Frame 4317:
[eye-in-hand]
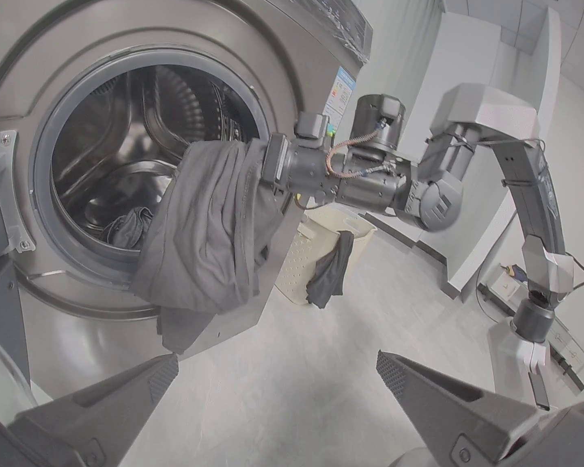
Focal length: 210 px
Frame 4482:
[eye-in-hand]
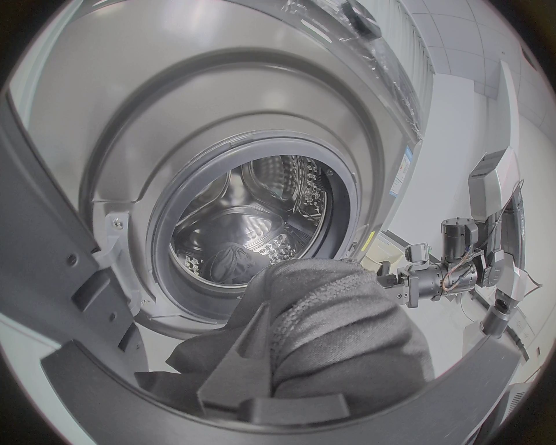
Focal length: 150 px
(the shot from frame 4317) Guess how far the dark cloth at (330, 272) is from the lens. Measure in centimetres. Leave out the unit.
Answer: 66.9
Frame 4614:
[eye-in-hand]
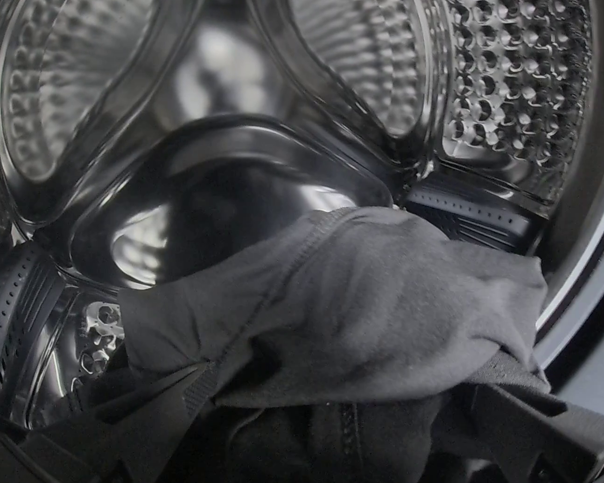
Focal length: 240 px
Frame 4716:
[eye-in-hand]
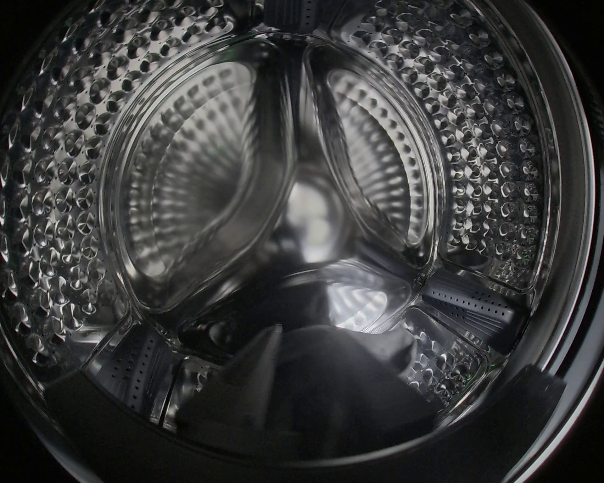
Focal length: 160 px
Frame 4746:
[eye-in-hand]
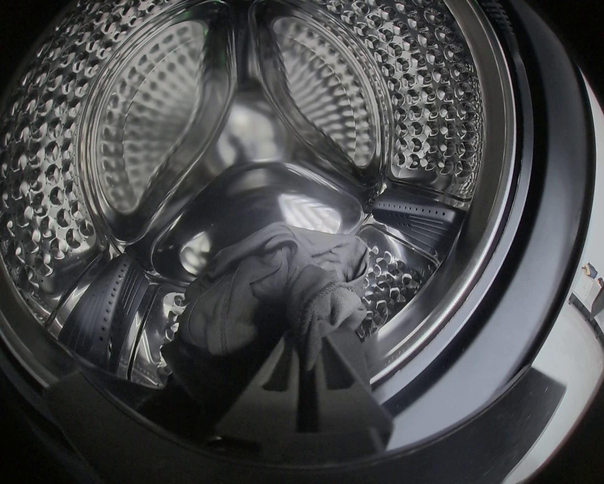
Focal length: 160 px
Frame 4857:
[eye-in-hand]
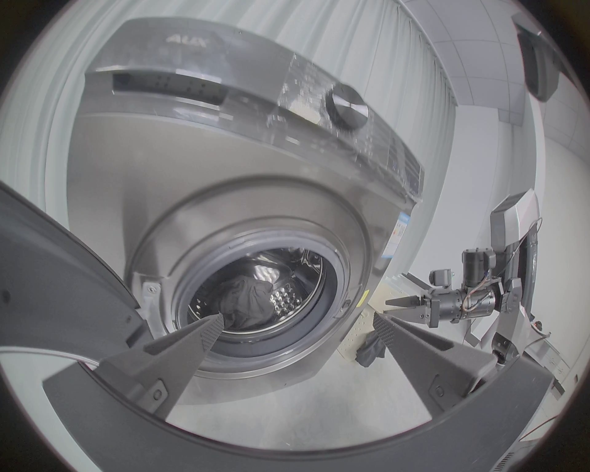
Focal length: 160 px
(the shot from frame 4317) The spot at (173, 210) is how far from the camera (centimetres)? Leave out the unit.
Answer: 23.1
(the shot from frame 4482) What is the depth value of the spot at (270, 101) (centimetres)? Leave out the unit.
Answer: 10.7
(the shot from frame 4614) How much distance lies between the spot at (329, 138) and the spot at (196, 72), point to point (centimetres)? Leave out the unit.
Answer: 13.2
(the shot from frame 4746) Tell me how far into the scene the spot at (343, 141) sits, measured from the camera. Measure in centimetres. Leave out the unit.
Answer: 23.9
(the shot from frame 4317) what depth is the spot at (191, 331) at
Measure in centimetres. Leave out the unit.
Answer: 32.4
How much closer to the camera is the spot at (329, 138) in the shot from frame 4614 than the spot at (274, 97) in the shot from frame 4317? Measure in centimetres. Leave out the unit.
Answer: 4.8
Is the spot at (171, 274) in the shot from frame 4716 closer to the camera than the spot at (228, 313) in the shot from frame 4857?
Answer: Yes
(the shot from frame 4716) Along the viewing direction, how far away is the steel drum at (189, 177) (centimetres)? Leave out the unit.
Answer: 14.0
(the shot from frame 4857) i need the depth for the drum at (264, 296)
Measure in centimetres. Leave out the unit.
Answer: 46.5
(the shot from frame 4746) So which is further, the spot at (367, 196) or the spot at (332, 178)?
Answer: spot at (367, 196)
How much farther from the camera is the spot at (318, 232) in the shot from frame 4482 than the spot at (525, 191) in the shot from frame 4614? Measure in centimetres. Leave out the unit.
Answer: 17.7
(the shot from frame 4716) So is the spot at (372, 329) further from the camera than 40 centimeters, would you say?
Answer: No
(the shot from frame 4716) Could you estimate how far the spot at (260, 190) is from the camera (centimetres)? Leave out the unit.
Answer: 14.1
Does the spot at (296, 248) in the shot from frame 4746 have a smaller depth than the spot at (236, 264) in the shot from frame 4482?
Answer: Yes
